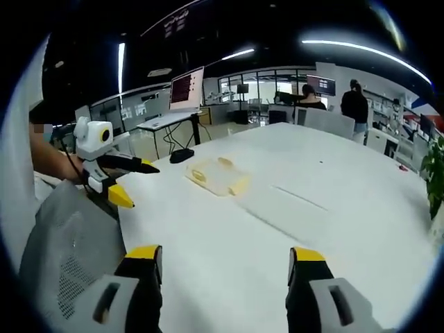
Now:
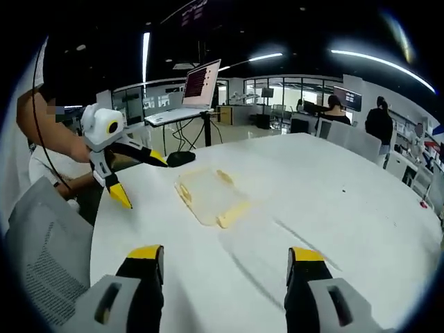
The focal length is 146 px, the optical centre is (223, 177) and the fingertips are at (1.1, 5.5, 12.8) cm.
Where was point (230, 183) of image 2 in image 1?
[231, 166]
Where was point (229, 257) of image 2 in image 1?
[245, 212]
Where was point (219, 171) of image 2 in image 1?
[220, 158]
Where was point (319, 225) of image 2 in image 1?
[308, 186]
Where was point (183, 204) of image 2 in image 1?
[197, 186]
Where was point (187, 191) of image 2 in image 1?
[201, 174]
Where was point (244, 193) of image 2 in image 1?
[244, 171]
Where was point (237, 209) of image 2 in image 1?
[242, 182]
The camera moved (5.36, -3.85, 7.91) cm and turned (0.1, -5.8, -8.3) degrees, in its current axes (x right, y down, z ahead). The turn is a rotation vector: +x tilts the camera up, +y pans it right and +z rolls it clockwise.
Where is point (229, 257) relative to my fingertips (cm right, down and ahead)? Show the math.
Match in image 1: (245, 212)
Lens distortion: too large to triangulate
Estimated depth ≈ 18.6 cm
Right of the camera ≈ 0.8 cm
Down from the camera ≈ 11.4 cm
From the fingertips = (right, down, depth) − fingertips = (0.8, 11.4, 18.6) − (1.1, 5.5, 12.8) = (-0.3, 5.9, 5.8) cm
Between the fingers? no
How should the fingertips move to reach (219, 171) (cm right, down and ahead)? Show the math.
Match in image 1: (220, 158)
Lens distortion: small
Without the rotation = (220, 158) rotated by (-0.1, 5.8, 8.3) degrees = (238, 159)
Shift in x = 238 − 219 = 19 px
Pixels from centre = 238 − 223 = 15 px
Depth = (focal length × move right − pixels from centre × move ahead) / shift = (146 × 5.36 − 15 × 7.91) / 19 = (782.56 − 118.65) / 19 = 663.91 / 19 = 34.9 cm
Right of the camera ≈ -1.0 cm
Down from the camera ≈ -1.6 cm
From the fingertips = (right, down, depth) − fingertips = (-1.0, -1.6, 34.9) − (1.1, 5.5, 12.8) = (-2.1, -7.1, 22.1) cm
Between the fingers? no
